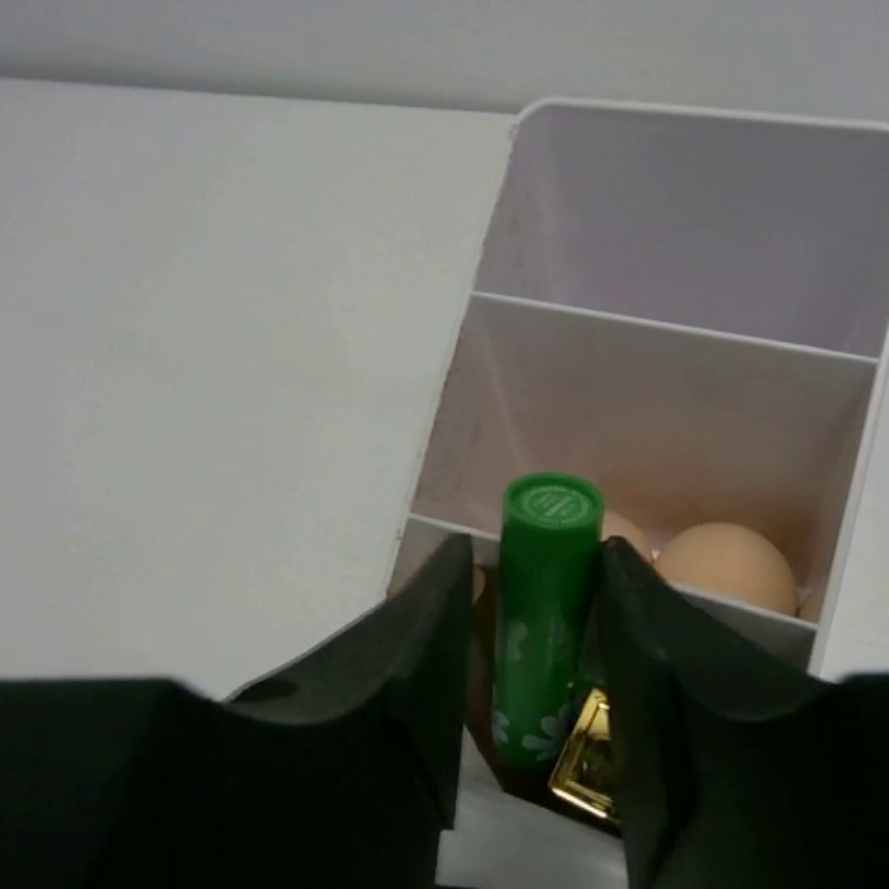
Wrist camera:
- the depth at the green tube in centimeters?
- 12.8 cm.
- Whats the length of the green tube
I need it in centimeters.
- 5.9 cm.
- narrower than 3 cm, the green tube?
- Yes.
